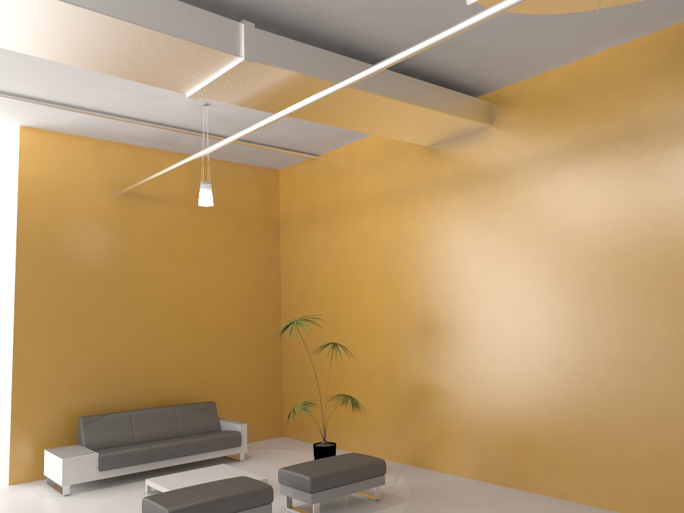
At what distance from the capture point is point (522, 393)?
6532 millimetres

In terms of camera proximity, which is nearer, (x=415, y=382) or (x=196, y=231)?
(x=415, y=382)

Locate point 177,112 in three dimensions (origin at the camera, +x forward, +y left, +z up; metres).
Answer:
(7.45, 2.04, 1.78)

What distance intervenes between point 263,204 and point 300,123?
7.95 feet

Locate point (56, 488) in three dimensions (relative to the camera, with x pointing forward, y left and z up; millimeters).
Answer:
(7056, 3353, -2721)

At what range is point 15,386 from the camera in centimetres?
744

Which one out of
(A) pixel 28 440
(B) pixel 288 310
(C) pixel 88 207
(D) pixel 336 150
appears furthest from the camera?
(B) pixel 288 310

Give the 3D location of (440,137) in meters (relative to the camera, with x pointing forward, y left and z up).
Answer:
(7.36, -1.21, 1.47)

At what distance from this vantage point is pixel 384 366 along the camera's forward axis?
26.8 feet

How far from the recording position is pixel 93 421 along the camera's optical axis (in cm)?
763

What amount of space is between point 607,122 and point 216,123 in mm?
4725

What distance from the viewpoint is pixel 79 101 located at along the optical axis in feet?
23.0

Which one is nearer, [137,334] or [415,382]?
[415,382]

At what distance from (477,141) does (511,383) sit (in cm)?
283

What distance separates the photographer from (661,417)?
5438 mm

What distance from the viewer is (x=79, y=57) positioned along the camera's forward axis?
479 cm

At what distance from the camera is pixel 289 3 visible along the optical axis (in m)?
4.97

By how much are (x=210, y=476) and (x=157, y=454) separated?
3.14 feet

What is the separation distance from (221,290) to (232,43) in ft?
17.2

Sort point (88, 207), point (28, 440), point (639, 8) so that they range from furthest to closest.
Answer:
point (88, 207) > point (28, 440) > point (639, 8)

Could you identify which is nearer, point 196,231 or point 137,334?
point 137,334

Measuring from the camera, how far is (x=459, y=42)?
5.75 metres

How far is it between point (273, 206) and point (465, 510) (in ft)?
19.6
